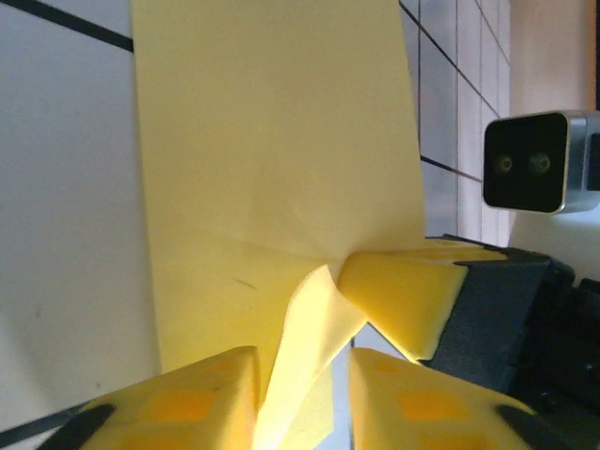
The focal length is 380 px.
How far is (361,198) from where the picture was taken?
8.24 inches

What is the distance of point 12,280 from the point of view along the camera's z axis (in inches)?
3.36

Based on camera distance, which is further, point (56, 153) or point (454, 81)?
point (454, 81)

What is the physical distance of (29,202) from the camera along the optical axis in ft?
0.289

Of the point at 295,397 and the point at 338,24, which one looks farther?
the point at 338,24

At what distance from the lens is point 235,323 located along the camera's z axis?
0.456 ft

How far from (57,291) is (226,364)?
0.157ft

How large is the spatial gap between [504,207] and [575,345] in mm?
66

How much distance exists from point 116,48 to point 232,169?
2.04 inches

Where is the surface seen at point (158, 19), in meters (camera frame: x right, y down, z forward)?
(-0.043, -0.062, 0.115)

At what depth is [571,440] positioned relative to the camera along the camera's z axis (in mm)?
123

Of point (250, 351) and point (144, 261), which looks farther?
point (144, 261)

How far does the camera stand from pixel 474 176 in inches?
16.71

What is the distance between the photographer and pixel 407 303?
12.6 cm

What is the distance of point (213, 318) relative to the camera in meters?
0.131

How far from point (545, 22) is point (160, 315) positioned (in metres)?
0.778

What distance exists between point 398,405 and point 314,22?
6.65 inches

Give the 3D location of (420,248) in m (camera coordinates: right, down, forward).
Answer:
(0.050, 0.010, 0.159)

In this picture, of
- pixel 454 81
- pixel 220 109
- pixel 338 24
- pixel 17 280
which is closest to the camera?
pixel 17 280

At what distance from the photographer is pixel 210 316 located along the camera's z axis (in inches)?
5.13

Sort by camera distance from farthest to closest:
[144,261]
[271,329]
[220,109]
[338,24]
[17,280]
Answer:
[338,24], [271,329], [220,109], [144,261], [17,280]

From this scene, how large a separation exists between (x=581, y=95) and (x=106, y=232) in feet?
2.423

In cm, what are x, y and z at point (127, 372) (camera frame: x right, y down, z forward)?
(-4.9, 4.2, 10.7)
